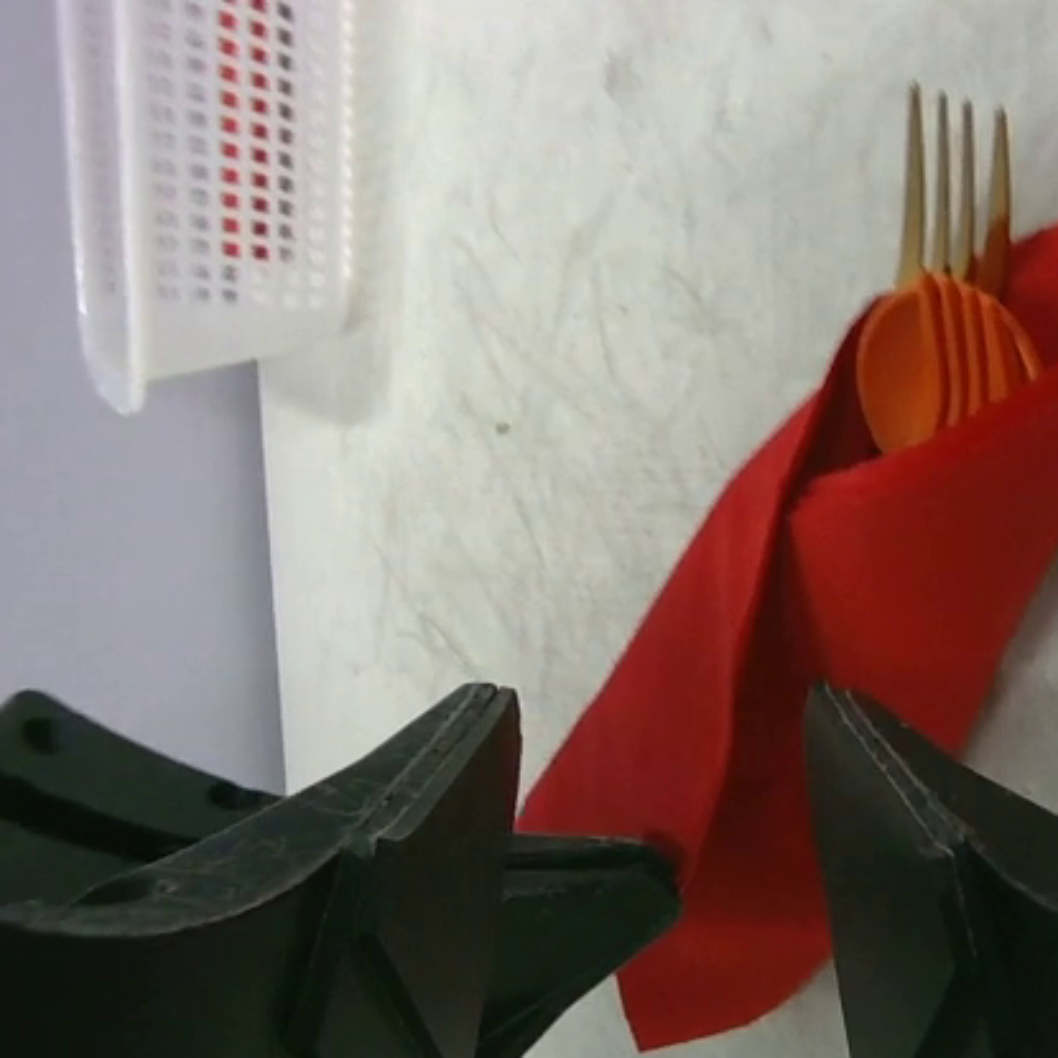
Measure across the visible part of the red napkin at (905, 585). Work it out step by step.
Actual size ≈ 6.1 cm
Endpoints: (735, 477), (1002, 647)
Size in pixels = sqrt((1002 - 735)^2 + (647 - 477)^2) = 317 px
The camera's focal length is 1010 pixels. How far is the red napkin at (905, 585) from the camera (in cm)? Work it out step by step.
Distance = focal length * actual size / size in pixels = 1010 * 6.1 / 317 = 19.4 cm
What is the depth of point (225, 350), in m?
0.463
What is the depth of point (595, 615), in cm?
32.1
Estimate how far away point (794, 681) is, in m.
0.195
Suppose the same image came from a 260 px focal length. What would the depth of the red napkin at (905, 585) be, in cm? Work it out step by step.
Distance = focal length * actual size / size in pixels = 260 * 6.1 / 317 = 5.0 cm
